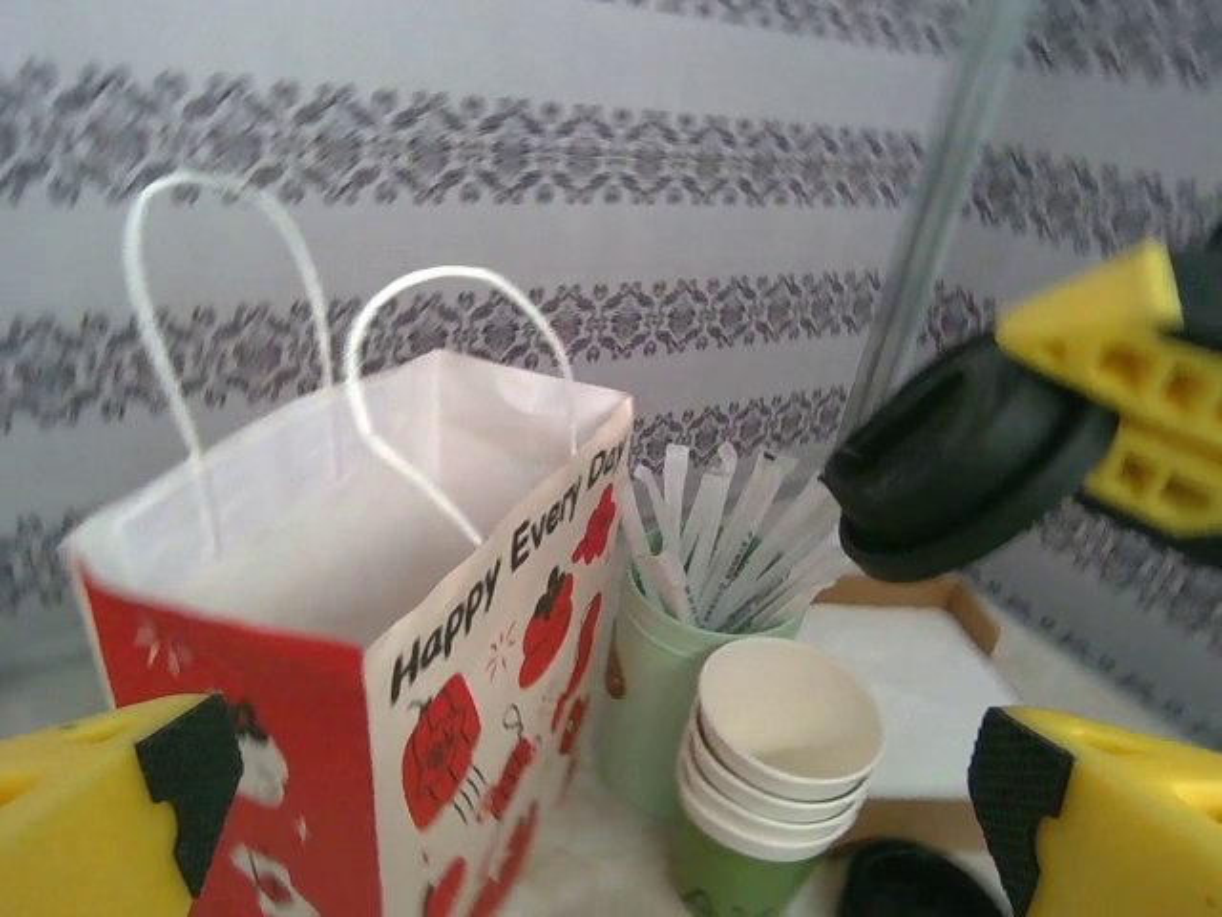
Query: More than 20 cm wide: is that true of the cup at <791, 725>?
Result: No.
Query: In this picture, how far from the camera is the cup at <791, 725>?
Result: It's roughly 37.3 cm from the lens.
